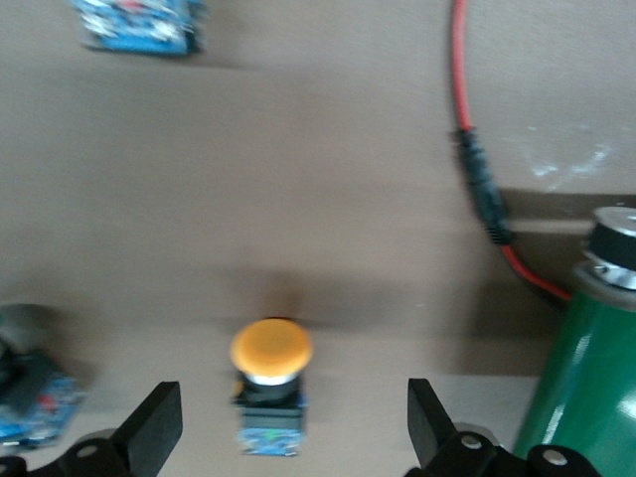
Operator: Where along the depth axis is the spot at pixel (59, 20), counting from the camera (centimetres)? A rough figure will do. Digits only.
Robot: 15
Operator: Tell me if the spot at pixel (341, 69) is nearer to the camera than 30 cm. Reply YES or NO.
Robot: YES
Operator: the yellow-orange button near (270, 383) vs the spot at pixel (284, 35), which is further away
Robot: yellow-orange button near (270, 383)
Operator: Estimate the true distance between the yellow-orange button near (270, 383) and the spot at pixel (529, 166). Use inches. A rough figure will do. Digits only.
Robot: 6
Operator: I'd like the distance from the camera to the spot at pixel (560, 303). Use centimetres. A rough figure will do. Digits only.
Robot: 20
